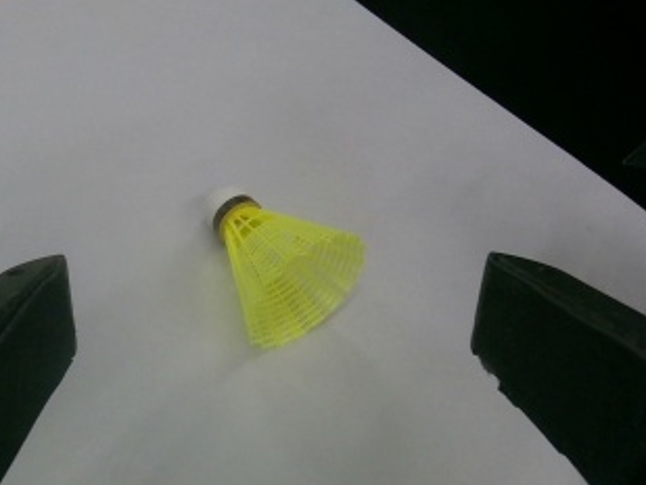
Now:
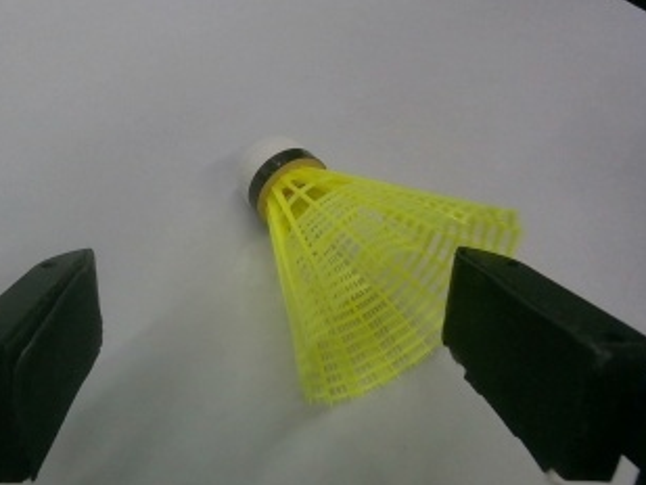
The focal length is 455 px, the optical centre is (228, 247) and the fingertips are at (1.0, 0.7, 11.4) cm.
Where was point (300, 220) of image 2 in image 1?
[245, 240]
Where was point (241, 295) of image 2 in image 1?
[208, 287]
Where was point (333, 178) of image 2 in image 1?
[265, 214]
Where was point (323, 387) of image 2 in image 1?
[259, 338]
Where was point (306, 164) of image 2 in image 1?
[248, 205]
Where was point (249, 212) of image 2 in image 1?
[213, 234]
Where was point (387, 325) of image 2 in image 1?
[298, 303]
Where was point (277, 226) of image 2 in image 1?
[231, 243]
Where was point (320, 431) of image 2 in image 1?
[258, 367]
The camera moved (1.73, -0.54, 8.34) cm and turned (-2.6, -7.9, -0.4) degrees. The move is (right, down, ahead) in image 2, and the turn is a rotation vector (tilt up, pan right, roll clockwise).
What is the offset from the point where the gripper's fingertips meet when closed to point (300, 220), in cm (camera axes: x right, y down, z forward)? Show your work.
Match in image 1: (245, 240)
Lens distortion: small
Without the rotation = (245, 240) rotated by (2.6, 7.9, 0.4) degrees = (309, 219)
Parallax in x = 309 - 300 = 9 px, too small to triangulate
Depth ≈ 12.1 cm
Right of the camera = (x - centre x) * depth / focal length = (300 - 228) * 12.1 / 455 = 1.9 cm
Down from the camera = (y - centre y) * depth / focal length = (220 - 247) * 12.1 / 455 = -0.7 cm
Offset = (right, down, depth) - fingertips = (1.9, -0.7, 12.1) - (1.0, 0.7, 11.4) = (0.9, -1.4, 0.7) cm
If I closed now, would that point be between the fingertips? maybe
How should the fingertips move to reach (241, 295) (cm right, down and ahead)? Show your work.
Match in image 1: (208, 287)
Lens distortion: small
Without the rotation = (208, 287) rotated by (2.6, 7.9, 0.4) degrees = (271, 266)
Parallax in x = 271 - 241 = 30 px
Pixels from centre = 271 - 228 = 43 px
Depth = (focal length * move right - pixels from centre * move ahead) / parallax = (455 * 1.73 - 43 * 8.34) / 30 = (787.15 - 358.62) / 30 = 428.53 / 30 = 14.3 cm
Right of the camera = (x - centre x) * depth / focal length = (241 - 228) * 14.3 / 455 = 0.4 cm
Down from the camera = (y - centre y) * depth / focal length = (295 - 247) * 14.3 / 455 = 1.5 cm
Offset = (right, down, depth) - fingertips = (0.4, 1.5, 14.3) - (1.0, 0.7, 11.4) = (-0.6, 0.8, 2.9) cm
If I closed now, would that point be between the fingertips? no
